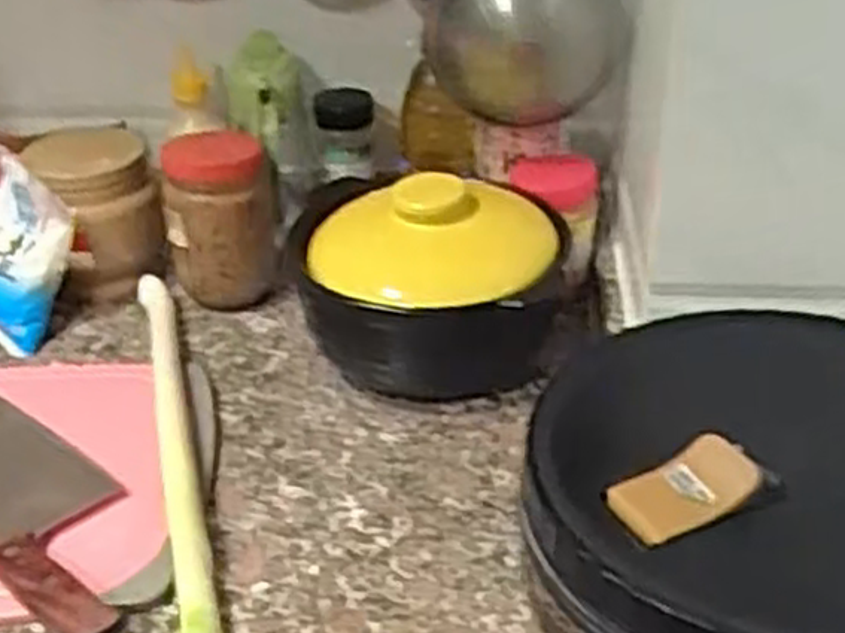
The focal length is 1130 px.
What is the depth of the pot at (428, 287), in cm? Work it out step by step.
Edge pixels: (288, 259), (566, 259)
Physical size ~ 21.6 cm
Apparent size = 566 - 288 = 278 px
Distance = focal length * physical size / apparent size = 1130 * 21.6 / 278 = 87.8 cm
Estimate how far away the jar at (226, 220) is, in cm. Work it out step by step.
Edge pixels: (213, 130), (231, 311)
Physical size ~ 15.3 cm
Apparent size = sqrt((231 - 213)**2 + (311 - 130)**2) = 182 px
Distance = focal length * physical size / apparent size = 1130 * 15.3 / 182 = 95.0 cm
